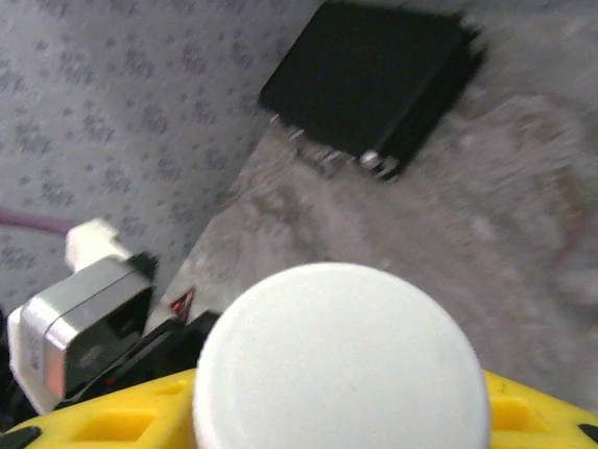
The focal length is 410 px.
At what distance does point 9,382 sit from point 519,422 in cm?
23.3

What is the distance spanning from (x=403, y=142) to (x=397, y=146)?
0.40 inches

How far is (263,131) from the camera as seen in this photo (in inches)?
30.82

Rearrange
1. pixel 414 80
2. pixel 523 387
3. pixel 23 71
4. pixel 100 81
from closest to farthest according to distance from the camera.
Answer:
1. pixel 523 387
2. pixel 414 80
3. pixel 23 71
4. pixel 100 81

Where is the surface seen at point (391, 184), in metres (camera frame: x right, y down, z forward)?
(0.118, -0.051, 0.515)

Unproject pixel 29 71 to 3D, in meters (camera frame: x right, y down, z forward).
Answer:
(-0.357, -0.203, 0.539)

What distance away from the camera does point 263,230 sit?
0.636m

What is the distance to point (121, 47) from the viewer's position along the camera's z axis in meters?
0.590

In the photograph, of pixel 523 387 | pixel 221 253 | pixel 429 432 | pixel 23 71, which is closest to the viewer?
pixel 429 432

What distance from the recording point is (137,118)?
64.1 centimetres

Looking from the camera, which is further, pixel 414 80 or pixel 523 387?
pixel 414 80

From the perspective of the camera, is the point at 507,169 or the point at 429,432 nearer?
the point at 429,432

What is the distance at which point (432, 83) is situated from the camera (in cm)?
46.4

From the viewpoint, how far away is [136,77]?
617 mm

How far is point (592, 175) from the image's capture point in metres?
0.375

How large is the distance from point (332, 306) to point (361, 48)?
555 millimetres

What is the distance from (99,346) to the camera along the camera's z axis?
0.161m

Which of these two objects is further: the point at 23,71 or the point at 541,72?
the point at 23,71

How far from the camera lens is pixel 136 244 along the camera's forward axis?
72.2 cm

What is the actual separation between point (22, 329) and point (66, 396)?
43 mm

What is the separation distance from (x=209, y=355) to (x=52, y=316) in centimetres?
10.8

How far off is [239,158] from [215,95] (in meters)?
0.126

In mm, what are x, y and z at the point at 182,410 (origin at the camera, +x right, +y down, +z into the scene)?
(-20, 32, 69)
